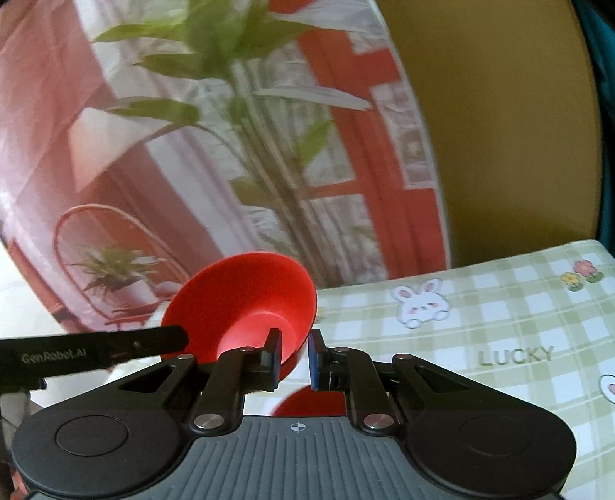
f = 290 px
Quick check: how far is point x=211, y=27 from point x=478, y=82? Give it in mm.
approx 357 millimeters

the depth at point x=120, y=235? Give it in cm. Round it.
Approximately 53 centimeters.

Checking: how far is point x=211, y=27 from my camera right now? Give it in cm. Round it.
It's roughly 28 centimeters from the lens.

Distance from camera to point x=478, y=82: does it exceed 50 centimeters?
no

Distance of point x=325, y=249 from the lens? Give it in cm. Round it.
Maybe 48 centimeters.

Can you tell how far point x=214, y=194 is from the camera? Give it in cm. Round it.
Somewhere near 45 centimeters.

